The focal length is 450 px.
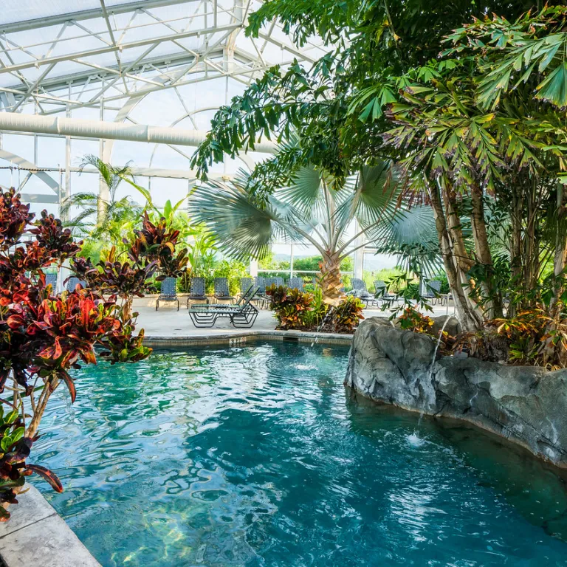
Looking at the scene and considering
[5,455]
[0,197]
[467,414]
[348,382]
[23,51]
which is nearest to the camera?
[5,455]

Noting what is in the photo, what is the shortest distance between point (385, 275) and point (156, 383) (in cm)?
1408

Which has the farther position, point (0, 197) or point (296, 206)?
point (296, 206)

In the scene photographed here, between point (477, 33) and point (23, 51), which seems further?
point (23, 51)

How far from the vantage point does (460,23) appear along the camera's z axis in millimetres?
3338

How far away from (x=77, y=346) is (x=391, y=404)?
3.89 metres

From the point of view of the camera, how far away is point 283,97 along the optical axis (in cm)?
447

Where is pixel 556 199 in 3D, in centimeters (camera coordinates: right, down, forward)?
(248, -76, 407)

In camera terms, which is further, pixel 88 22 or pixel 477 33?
pixel 88 22

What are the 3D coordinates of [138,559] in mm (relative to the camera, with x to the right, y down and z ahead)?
(-695, 1324, 2150)

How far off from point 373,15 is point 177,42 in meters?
10.1

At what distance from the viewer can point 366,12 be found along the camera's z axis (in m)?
3.17

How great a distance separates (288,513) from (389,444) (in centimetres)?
137

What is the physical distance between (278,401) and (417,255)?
2258 millimetres

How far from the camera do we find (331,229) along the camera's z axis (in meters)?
7.81

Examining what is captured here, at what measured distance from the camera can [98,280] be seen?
2.22m

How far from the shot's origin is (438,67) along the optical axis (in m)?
2.41

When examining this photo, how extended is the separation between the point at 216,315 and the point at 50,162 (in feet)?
27.7

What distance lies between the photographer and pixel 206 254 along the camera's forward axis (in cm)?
1368

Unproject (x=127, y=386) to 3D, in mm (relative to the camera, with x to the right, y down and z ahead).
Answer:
(-1751, 1155, 5035)

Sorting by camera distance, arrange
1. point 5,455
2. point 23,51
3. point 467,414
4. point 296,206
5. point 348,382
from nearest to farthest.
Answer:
point 5,455
point 467,414
point 348,382
point 296,206
point 23,51

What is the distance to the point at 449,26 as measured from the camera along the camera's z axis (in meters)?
3.35

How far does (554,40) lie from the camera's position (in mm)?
1818
